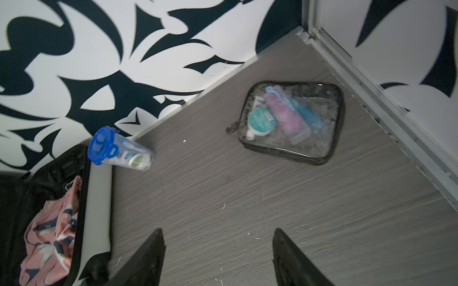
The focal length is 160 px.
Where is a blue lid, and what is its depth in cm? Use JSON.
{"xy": [102, 149], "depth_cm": 37.2}
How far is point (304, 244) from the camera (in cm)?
27.9
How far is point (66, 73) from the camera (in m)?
0.370
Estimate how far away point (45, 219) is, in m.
0.502
